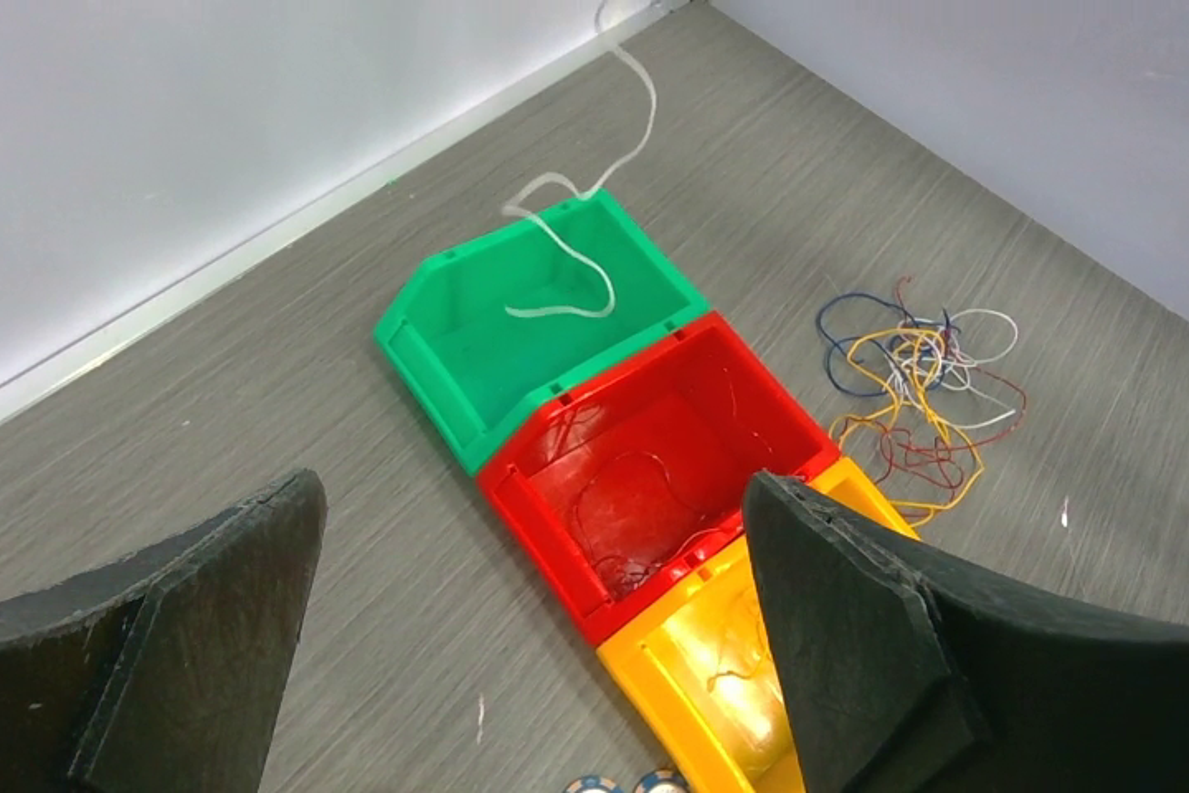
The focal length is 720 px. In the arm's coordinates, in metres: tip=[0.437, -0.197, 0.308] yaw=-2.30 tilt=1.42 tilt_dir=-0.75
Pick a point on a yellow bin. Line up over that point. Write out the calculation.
Yellow bin: pixel (687, 660)
Spot straight below the gripper: (477, 702)
Gap right in the image ≈ 0.124 m
Gap up in the image ≈ 0.026 m
Image right, in the arm's axes = (cos(yaw), sin(yaw)) = (cos(-2.30), sin(-2.30)) = (-0.666, -0.746)
Image up, in the arm's axes = (-sin(yaw), cos(yaw)) = (0.746, -0.666)
Move = gap right × image right + gap up × image up = 0.124 × (-0.666, -0.746) + 0.026 × (0.746, -0.666) = (-0.063, -0.110) m
Target = tip + move = (0.437, -0.197) + (-0.063, -0.110) = (0.374, -0.307) m
Distance to move = √((-0.063)² + (-0.110)²) = 0.127 m
Lined up before the move (within 0.02 m)? 0.127 ≥ 0.02, so no
